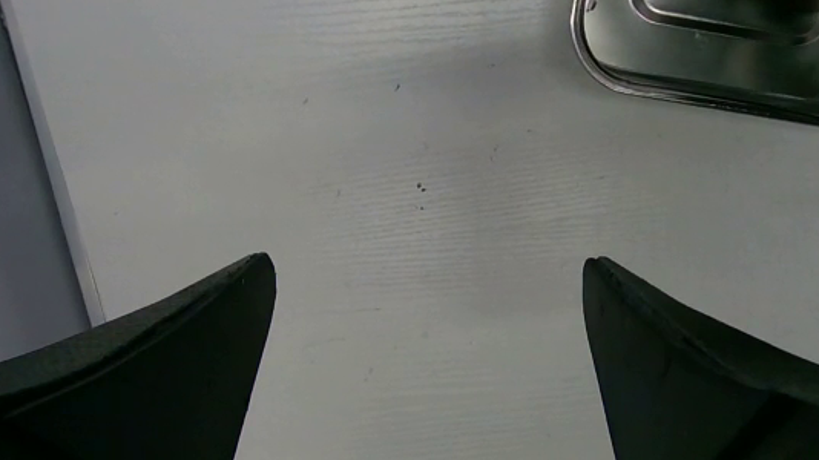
- the steel tray at (736, 55) from gripper fingertips: 20.8 cm
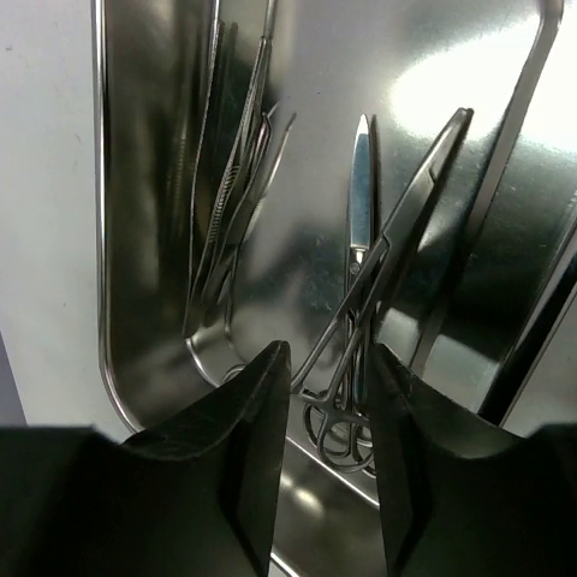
- the steel tray at (144, 179) from gripper fingertips: 10.6 cm
